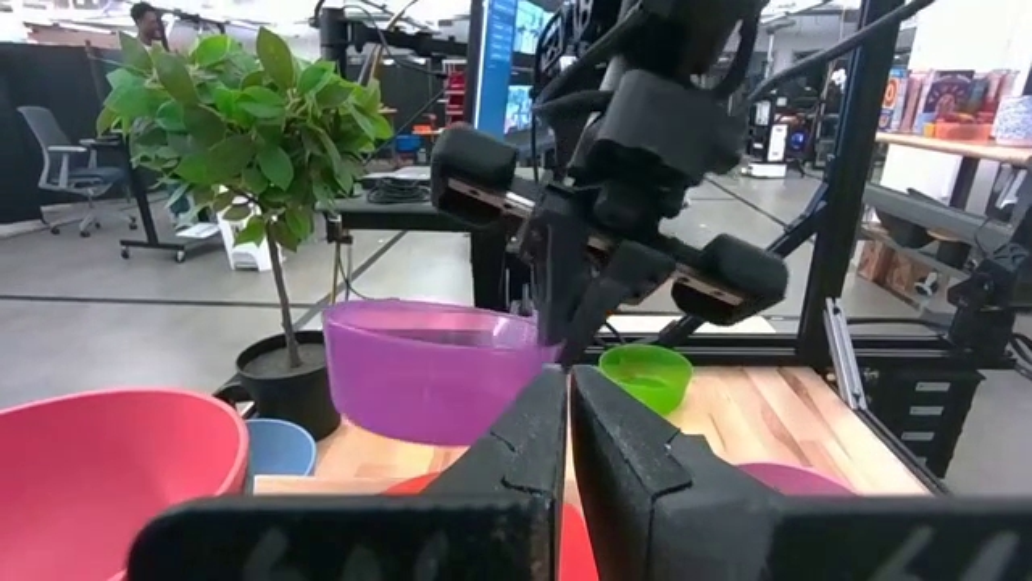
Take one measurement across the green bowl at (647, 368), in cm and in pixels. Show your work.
Real size: about 11.2 cm
Opposite edges: (615, 348), (684, 394)
Size in the image = sqrt((684 - 615)^2 + (394 - 348)^2) = 83 px
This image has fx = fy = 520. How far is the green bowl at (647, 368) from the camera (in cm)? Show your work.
Distance from the camera = focal length * real size / size in the image = 520 * 11.2 / 83 = 70.2 cm
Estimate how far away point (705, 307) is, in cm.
30.1
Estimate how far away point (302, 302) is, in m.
3.185
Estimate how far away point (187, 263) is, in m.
3.862
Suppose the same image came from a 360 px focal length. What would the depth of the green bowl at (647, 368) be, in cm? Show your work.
Distance from the camera = focal length * real size / size in the image = 360 * 11.2 / 83 = 48.6 cm
